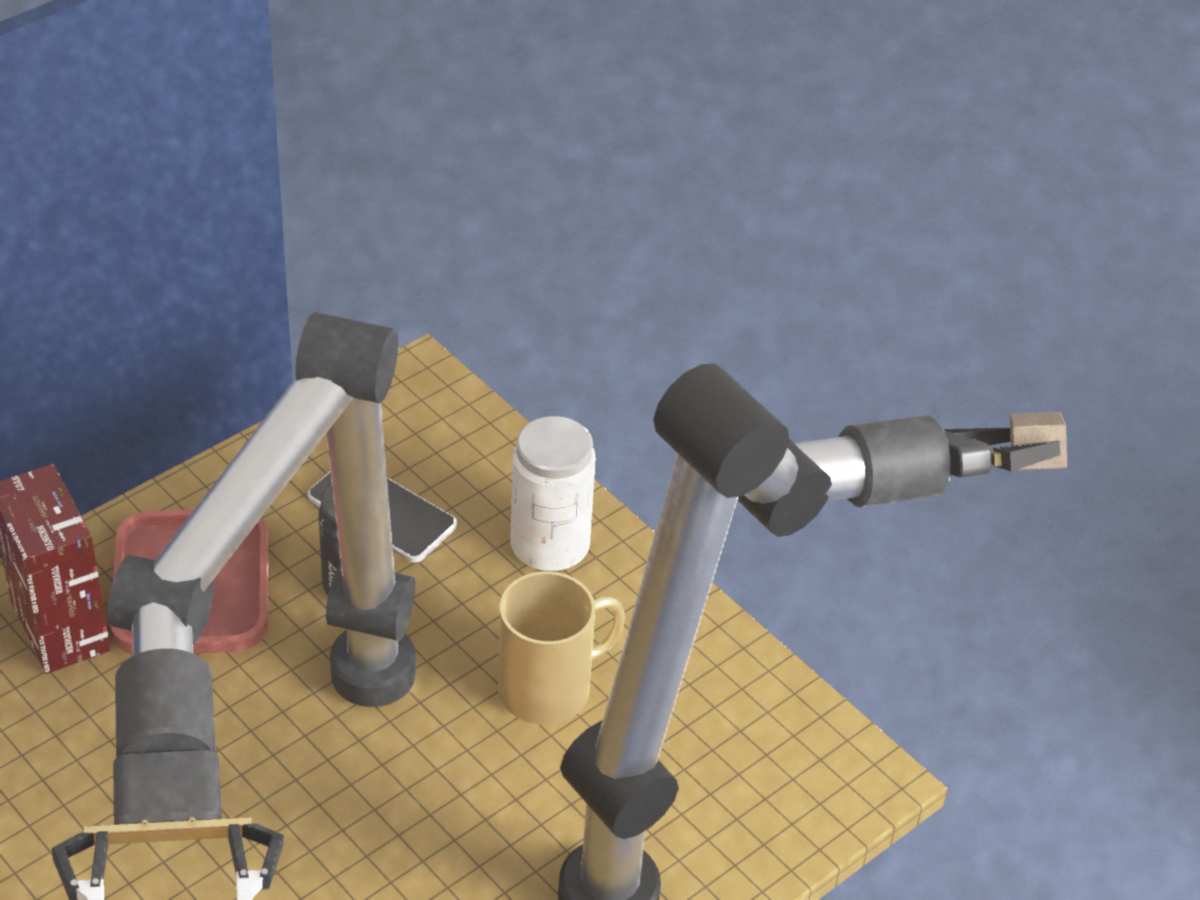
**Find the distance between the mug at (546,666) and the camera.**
2.05 m

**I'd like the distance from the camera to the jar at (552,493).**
2.15 m

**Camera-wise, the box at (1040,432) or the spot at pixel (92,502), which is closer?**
the box at (1040,432)

